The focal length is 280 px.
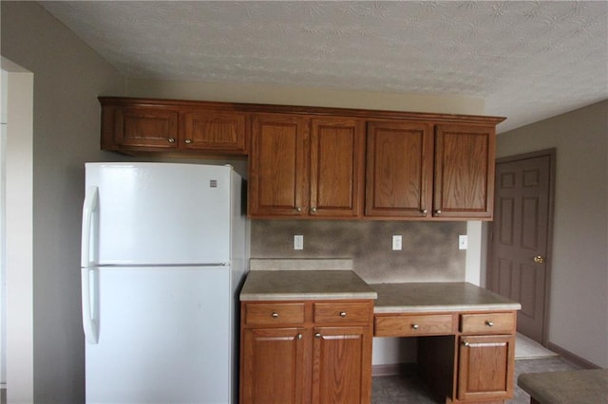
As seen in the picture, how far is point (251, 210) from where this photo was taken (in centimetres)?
198

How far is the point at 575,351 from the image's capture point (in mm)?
2631

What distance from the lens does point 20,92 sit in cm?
133

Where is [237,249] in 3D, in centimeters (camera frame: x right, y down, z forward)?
(-44, 32, 183)

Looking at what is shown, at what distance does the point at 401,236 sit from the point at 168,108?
2.07 metres

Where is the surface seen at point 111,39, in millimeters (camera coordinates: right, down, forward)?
(-1133, -960, 1638)

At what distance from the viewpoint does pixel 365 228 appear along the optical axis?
2.37m

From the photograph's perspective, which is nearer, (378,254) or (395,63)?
(395,63)

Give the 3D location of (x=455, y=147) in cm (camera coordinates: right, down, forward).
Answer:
(115, -42, 212)

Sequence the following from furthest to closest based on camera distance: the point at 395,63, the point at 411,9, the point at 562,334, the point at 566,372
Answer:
1. the point at 562,334
2. the point at 395,63
3. the point at 411,9
4. the point at 566,372

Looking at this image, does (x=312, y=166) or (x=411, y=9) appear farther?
(x=312, y=166)

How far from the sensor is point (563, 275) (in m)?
2.76

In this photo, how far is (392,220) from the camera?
2227mm

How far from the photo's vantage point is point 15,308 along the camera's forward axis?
52.2 inches

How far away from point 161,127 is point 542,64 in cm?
258

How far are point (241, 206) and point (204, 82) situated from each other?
41.2 inches

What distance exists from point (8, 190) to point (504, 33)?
2.64 m

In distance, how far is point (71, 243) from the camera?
63.0 inches

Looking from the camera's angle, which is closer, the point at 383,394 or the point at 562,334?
the point at 383,394

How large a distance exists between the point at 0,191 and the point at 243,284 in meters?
1.72

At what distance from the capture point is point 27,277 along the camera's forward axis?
1.33 metres

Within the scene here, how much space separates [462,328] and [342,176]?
1.31 metres

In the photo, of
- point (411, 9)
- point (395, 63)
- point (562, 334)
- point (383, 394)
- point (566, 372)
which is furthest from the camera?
point (562, 334)
